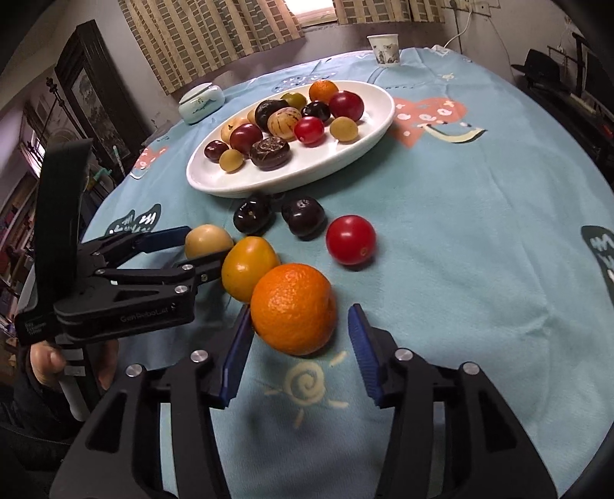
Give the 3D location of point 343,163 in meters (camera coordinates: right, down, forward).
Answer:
(0.031, -0.069, 0.175)

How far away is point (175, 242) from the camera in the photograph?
199 mm

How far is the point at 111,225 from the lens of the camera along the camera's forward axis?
1.012 feet

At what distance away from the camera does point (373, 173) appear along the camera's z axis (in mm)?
190

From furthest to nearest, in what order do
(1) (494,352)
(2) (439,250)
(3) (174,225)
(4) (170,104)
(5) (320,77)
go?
(4) (170,104)
(5) (320,77)
(3) (174,225)
(2) (439,250)
(1) (494,352)

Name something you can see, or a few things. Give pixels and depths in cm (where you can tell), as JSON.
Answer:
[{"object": "white plate", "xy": [369, 127]}, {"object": "red tomato", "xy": [350, 239], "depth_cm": 12.8}, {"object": "white paper cup", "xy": [385, 48]}, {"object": "pale lidded ceramic box", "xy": [202, 99], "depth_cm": 47.9}, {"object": "tan round fruit", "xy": [208, 241], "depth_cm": 16.0}, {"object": "yellow fruit", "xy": [248, 268], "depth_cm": 13.4}]

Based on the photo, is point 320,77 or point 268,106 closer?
point 268,106

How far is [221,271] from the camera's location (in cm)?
14.6

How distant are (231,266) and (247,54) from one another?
3.634 ft

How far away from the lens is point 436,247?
0.425 ft

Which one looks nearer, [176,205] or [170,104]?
[176,205]

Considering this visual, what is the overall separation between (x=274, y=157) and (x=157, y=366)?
0.697 feet

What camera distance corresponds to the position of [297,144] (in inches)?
9.63

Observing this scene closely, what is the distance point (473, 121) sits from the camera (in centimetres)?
18.7

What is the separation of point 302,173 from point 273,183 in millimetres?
23

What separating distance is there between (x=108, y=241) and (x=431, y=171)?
0.907ft

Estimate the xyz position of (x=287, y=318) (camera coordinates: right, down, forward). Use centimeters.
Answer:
(-0.7, 3.0, 10.0)

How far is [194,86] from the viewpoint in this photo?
105.3 cm
